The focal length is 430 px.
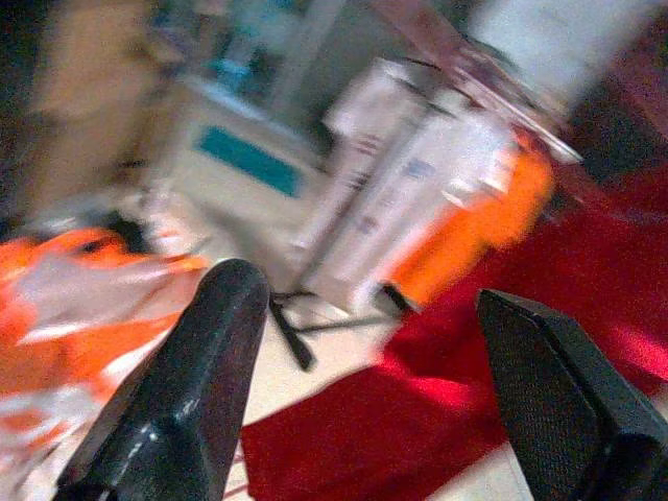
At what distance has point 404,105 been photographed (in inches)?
40.19

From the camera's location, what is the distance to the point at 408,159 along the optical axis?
3.536ft

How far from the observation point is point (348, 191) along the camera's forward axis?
43.61 inches

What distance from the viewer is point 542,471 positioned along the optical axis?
0.075 meters

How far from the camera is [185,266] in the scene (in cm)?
77.8

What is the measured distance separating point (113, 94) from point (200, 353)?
1.023m

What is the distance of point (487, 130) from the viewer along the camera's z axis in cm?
103.3

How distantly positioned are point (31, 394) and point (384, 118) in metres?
0.880

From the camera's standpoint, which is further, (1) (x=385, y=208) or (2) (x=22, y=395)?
(1) (x=385, y=208)

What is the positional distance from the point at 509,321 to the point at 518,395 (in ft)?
0.050

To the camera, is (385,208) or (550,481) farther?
(385,208)

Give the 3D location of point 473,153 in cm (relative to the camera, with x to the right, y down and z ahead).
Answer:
(34.9, -24.3, 106.1)

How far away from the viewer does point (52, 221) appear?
86.2 cm

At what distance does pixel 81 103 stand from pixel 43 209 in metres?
0.227

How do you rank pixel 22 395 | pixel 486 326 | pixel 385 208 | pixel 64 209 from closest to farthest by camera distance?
1. pixel 486 326
2. pixel 22 395
3. pixel 64 209
4. pixel 385 208

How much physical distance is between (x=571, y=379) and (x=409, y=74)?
1046 millimetres

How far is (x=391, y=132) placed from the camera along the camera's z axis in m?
1.044

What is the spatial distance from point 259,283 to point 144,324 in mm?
633

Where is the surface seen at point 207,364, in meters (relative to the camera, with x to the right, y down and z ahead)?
(-0.020, 0.018, 0.065)

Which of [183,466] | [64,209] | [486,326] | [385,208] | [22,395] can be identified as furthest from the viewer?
[385,208]

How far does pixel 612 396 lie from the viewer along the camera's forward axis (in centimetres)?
6.4

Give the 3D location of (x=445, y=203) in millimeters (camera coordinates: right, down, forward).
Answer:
(293, -126, 1124)

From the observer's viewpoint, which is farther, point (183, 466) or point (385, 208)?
point (385, 208)
